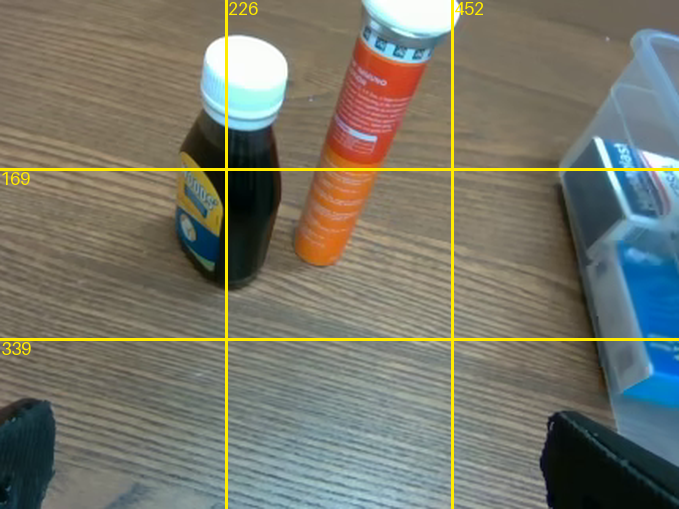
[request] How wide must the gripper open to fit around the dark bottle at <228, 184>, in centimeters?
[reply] 4.0
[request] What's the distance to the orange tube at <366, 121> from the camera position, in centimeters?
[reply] 19.9
